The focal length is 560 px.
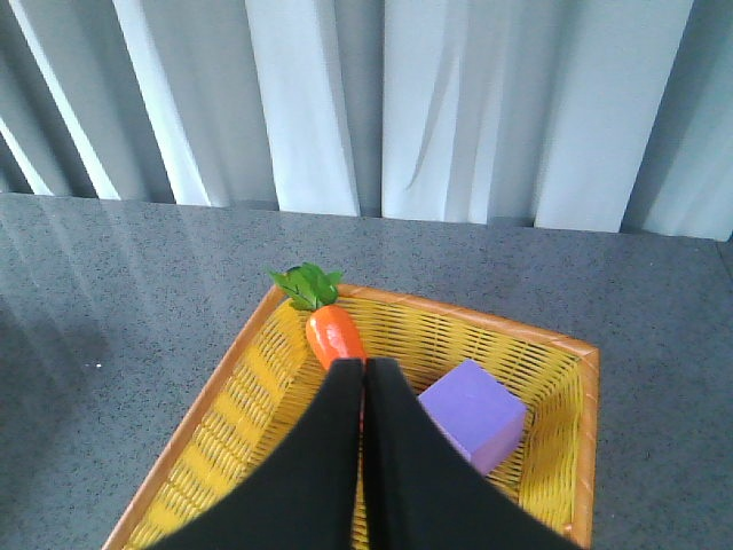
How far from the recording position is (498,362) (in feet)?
1.606

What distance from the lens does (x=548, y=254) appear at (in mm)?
637

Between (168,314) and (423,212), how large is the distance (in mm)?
310

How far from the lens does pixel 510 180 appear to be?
2.142 ft

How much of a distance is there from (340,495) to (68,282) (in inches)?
25.62

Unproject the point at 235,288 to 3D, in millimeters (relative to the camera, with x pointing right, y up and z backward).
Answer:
(-140, -29, -621)

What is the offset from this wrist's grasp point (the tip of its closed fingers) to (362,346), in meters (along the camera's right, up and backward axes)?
(-0.003, -0.042, -0.375)

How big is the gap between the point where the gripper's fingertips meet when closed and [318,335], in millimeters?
368

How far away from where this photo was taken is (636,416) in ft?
1.623

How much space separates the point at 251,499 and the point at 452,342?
17.44 inches

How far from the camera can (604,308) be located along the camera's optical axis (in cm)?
58.1

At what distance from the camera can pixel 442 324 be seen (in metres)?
0.494

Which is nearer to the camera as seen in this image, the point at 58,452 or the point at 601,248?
the point at 58,452

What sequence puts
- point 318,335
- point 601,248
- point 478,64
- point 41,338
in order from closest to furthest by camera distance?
point 318,335
point 478,64
point 41,338
point 601,248

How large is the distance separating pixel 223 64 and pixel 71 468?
16.33 inches

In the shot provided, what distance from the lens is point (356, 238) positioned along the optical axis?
2.210 feet

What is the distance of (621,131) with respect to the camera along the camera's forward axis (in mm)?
565

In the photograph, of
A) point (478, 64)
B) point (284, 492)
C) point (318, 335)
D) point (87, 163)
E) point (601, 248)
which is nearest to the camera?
point (284, 492)

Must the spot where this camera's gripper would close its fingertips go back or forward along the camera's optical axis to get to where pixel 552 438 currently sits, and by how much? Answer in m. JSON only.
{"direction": "forward", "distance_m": 0.324}

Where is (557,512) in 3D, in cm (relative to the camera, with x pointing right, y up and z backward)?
(13.3, -17.2, -39.1)

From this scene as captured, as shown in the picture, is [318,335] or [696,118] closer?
[318,335]

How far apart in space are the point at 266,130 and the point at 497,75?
272mm

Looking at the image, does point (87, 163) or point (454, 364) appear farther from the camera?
point (87, 163)

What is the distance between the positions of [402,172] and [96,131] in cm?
35.9

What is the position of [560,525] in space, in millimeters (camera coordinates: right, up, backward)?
(133, -177, -381)

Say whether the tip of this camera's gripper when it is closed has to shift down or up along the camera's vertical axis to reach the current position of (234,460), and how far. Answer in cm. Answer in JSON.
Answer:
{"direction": "down", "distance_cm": 12.6}

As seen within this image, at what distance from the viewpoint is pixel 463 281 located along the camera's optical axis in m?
0.614
